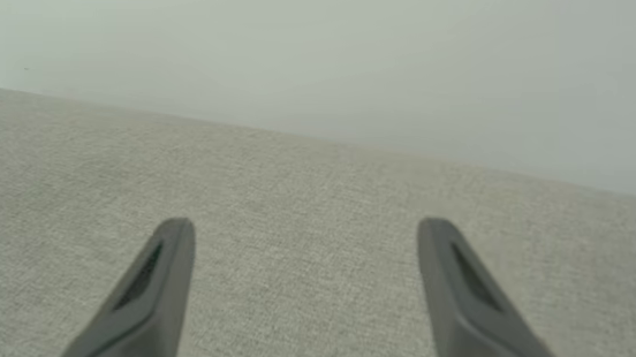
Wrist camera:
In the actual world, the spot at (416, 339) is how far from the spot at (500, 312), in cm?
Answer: 13.7 cm
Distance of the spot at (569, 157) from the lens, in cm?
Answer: 49.1 cm
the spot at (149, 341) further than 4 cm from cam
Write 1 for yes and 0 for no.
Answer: 1
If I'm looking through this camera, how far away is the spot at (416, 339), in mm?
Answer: 214 mm
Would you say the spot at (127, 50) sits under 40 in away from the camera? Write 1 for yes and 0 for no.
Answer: 1
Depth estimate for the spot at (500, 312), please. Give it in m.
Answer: 0.083 m
